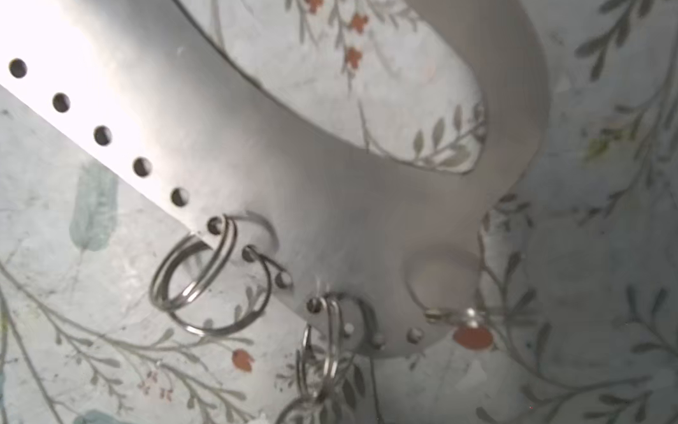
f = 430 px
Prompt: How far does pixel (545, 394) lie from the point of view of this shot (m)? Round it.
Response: about 0.12 m

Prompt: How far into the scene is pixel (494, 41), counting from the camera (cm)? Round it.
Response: about 10 cm

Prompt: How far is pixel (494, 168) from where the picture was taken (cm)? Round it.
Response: about 10 cm

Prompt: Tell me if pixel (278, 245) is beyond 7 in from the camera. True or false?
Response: false

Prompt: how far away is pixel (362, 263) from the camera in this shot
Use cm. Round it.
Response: about 11 cm

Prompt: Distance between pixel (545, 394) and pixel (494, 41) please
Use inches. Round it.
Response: about 3 in

